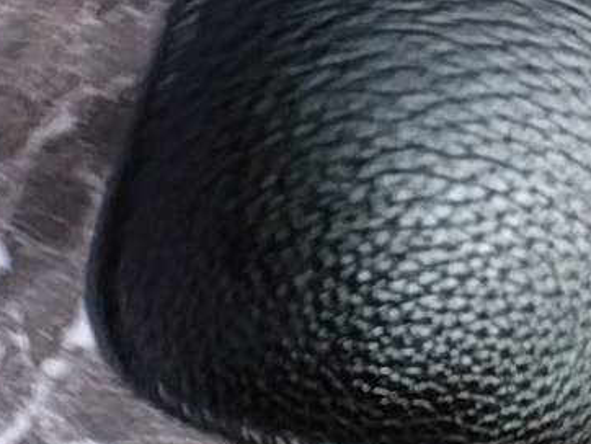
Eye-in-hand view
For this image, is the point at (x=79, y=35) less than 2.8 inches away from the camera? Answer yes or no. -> no
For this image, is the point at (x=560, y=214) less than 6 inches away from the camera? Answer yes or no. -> yes
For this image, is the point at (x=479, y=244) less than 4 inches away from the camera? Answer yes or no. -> yes
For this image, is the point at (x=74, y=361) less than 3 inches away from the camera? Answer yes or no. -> no
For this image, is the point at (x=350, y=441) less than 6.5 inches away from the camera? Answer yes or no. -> yes
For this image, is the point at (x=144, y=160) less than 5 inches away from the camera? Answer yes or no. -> yes
